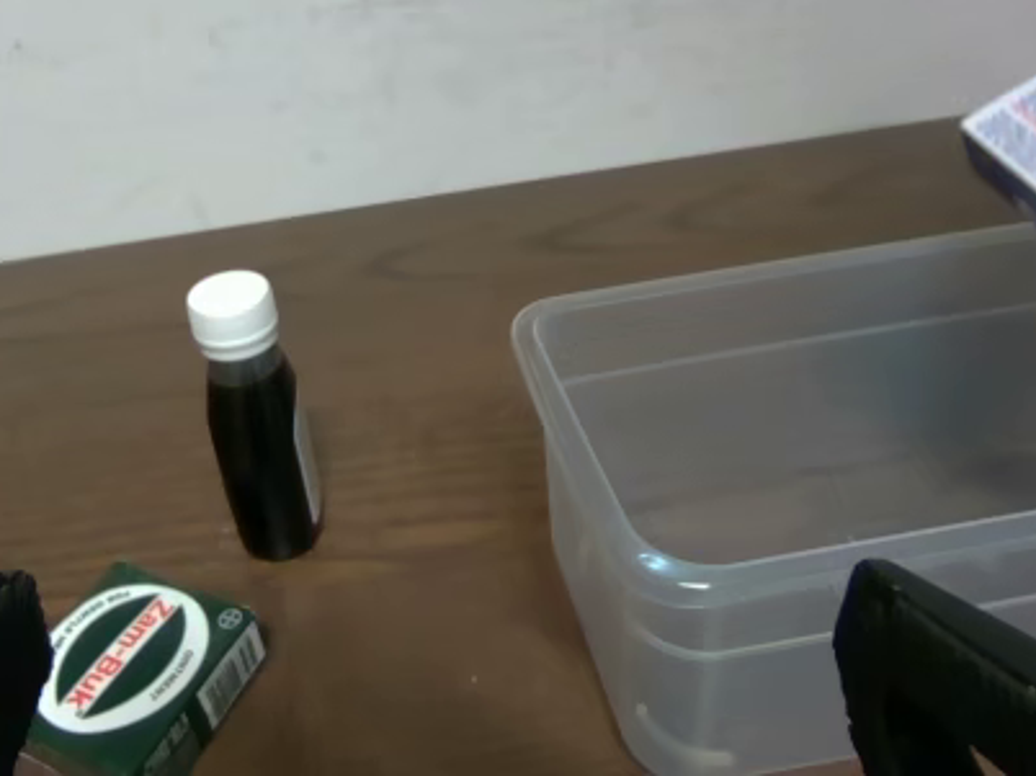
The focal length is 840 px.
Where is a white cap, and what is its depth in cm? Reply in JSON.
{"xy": [228, 300], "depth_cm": 29.8}
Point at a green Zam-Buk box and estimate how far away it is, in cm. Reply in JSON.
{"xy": [161, 650], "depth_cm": 27.9}
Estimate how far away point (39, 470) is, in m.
0.40
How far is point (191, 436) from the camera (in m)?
0.42
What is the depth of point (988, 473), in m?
0.34
